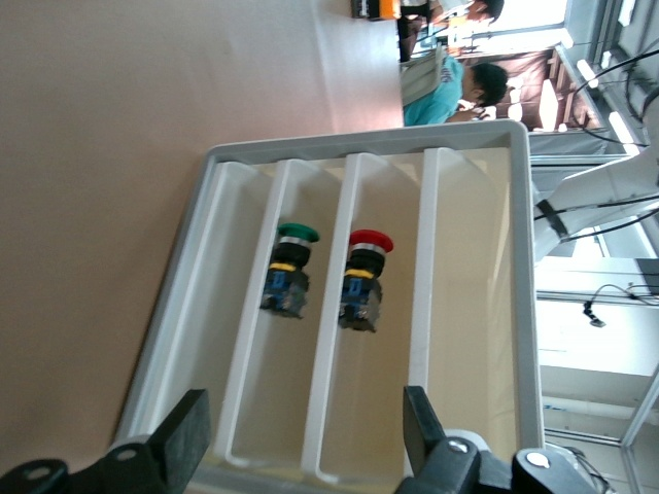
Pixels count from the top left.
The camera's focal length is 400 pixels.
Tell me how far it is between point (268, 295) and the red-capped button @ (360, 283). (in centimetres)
~7.5 cm
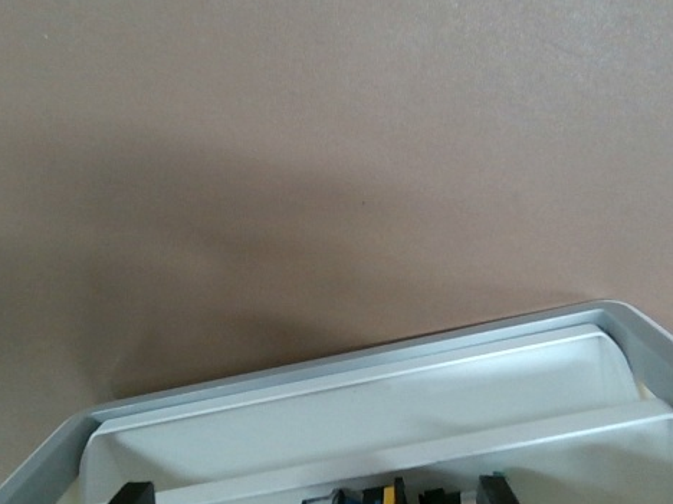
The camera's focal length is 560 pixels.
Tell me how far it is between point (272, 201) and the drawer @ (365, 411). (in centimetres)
~10.6 cm
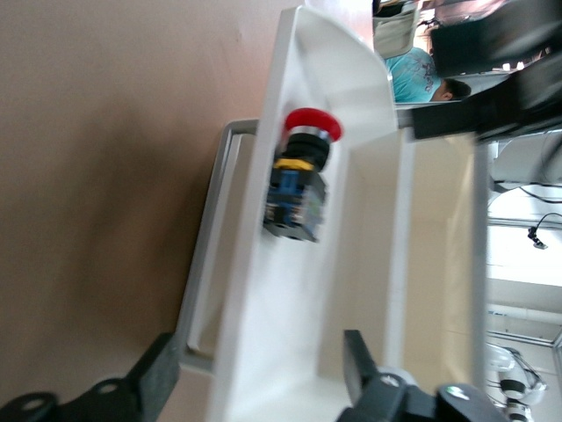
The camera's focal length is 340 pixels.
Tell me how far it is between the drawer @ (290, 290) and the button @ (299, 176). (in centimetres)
~10.6 cm
